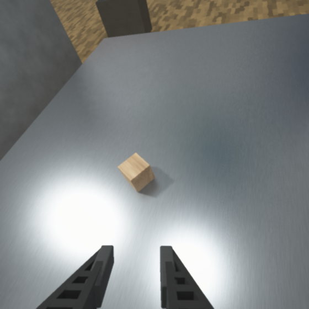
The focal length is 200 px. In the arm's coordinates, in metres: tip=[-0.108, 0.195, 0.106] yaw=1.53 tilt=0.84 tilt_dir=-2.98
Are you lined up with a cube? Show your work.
Cube: at (137, 171)
Where the gripper would land if lowered vertically: (175, 285)
Error right in the picture ~ -0.045 m
Error up in the picture ~ 0.143 m
Picture right, in the arm's axes = (cos(yaw), sin(yaw)) = (cos(1.53), sin(1.53)) = (0.041, 0.999)
Picture up, in the arm's axes = (-sin(yaw), cos(yaw)) = (-0.999, 0.041)
Move = error right * picture right + error up * picture up = -0.045 * (0.041, 0.999) + 0.143 * (-0.999, 0.041) = (-0.145, -0.039) m
Goal = tip + move = (-0.108, 0.195) + (-0.145, -0.039) = (-0.253, 0.156) m
Length of the move = sqrt((-0.145)**2 + (-0.039)**2) = 0.150 m
Lined up (within 0.02 m)? 0.150 >= 0.02, so no
